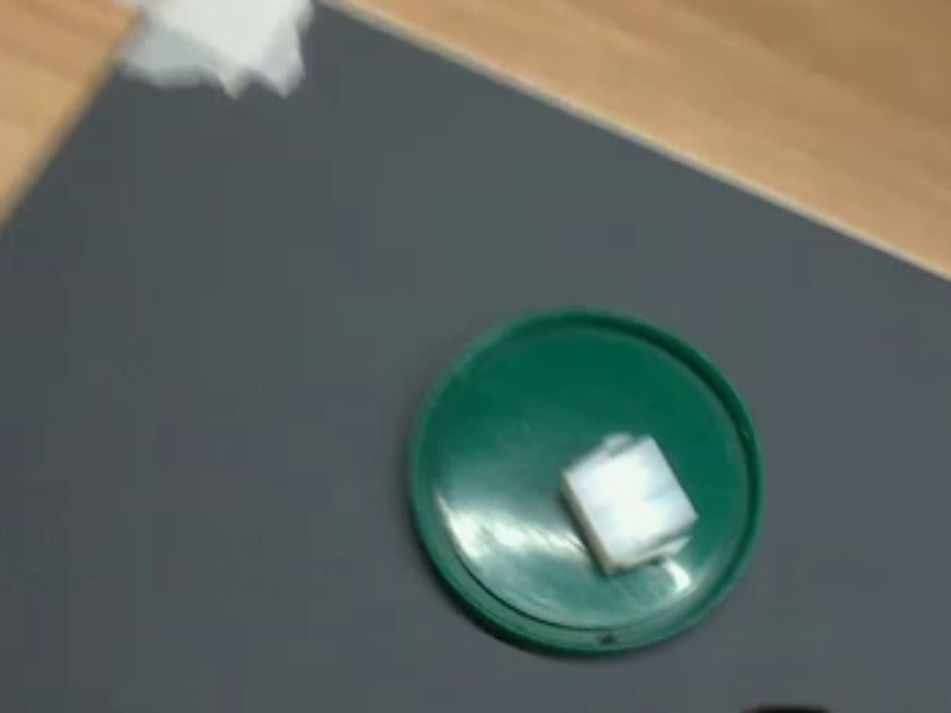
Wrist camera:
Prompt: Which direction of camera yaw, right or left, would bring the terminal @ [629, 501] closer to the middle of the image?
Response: right

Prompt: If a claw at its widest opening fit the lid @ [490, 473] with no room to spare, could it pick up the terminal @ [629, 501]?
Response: yes

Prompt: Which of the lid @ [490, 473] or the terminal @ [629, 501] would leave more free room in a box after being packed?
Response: the terminal

